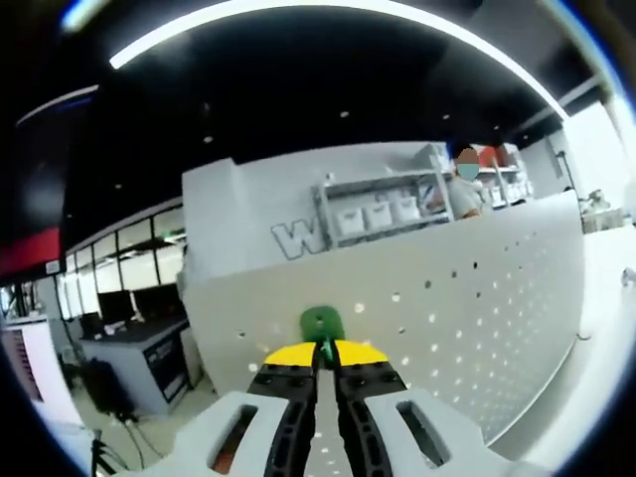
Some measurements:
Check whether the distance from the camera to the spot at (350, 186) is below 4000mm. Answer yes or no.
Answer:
Yes
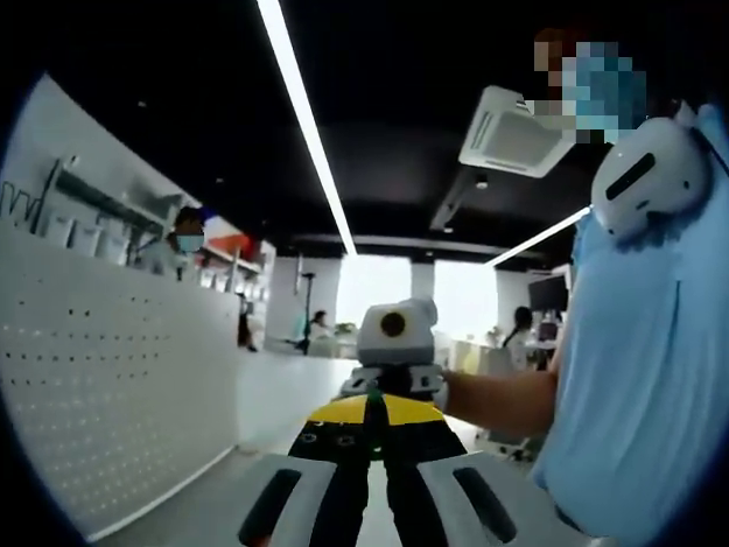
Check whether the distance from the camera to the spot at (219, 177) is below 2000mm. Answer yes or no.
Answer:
No
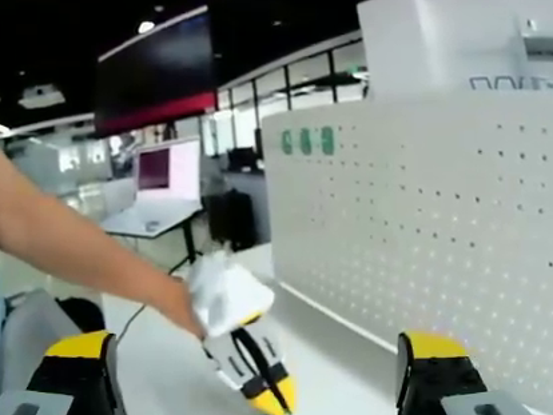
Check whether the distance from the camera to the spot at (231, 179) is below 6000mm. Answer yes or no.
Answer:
Yes
